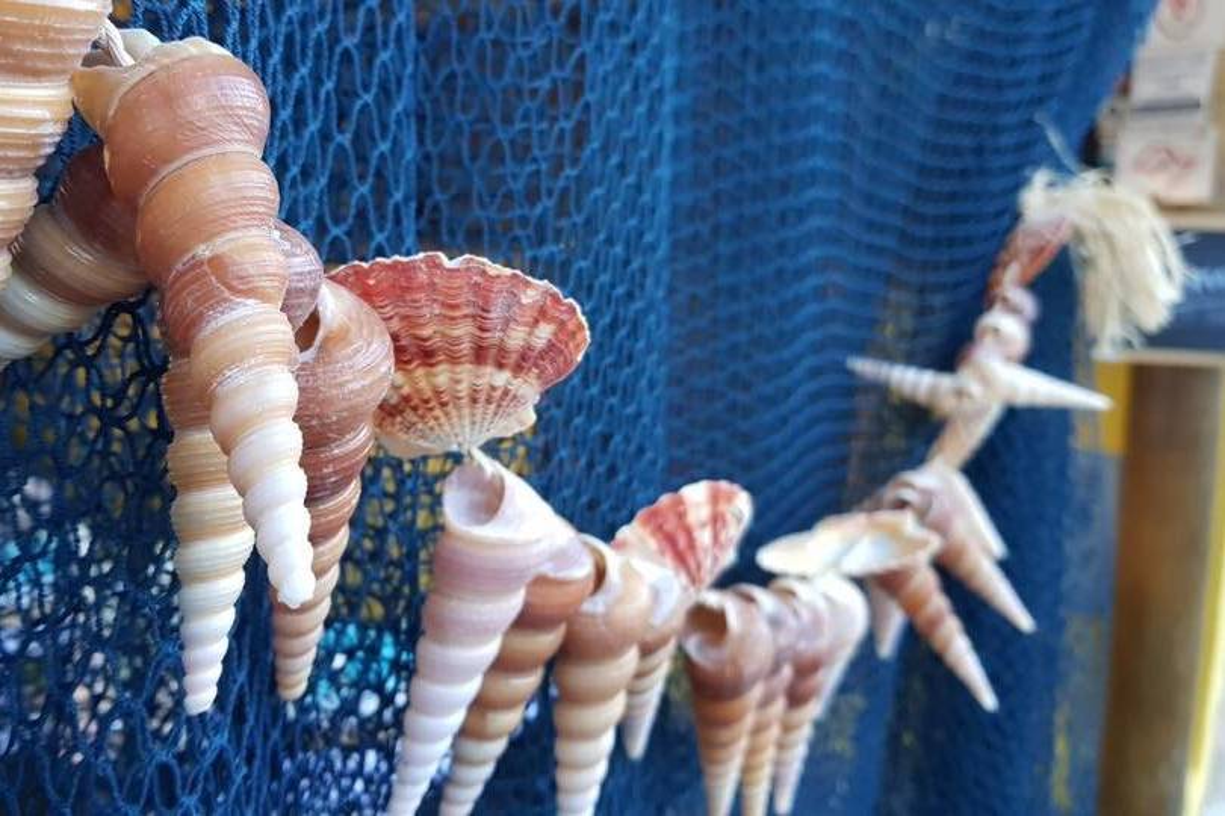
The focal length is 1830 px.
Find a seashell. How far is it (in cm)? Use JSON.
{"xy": [213, 265], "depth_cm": 30.4}
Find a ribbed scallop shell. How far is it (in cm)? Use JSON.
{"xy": [465, 346], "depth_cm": 39.2}
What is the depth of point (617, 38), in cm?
51.5
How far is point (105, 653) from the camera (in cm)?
37.2
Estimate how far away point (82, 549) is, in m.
0.38
